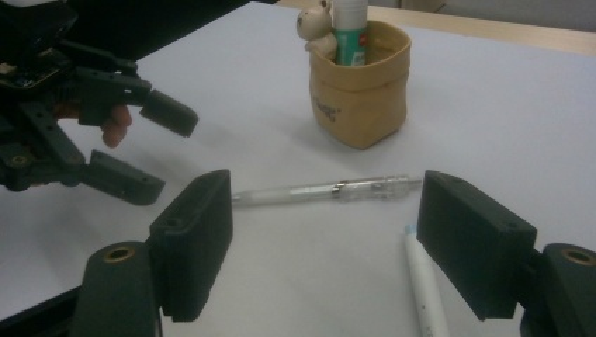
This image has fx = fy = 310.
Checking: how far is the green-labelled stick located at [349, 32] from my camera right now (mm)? Approx. 230 millimeters
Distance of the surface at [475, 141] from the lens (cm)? Approx. 24.4 centimeters
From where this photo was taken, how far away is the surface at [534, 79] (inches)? Approx. 11.2 inches
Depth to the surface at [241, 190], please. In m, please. Approx. 0.250 meters
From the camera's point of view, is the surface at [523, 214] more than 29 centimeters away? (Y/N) N
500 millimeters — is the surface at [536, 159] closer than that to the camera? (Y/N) Y
